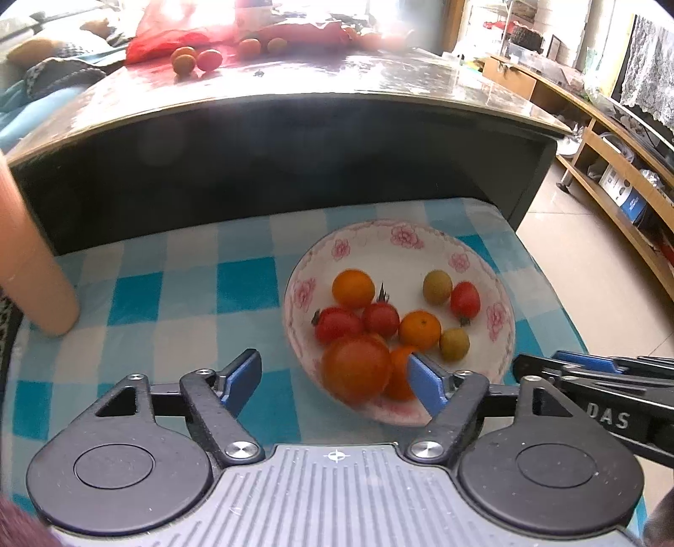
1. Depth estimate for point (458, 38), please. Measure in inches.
Around 69.3 inches
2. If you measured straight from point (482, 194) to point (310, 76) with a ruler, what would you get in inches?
Around 9.9 inches
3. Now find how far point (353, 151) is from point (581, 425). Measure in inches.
Around 11.0 inches
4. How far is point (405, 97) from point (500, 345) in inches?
Around 8.6 inches
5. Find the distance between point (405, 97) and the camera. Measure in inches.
Around 9.1 inches
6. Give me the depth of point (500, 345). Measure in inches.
Around 8.7 inches
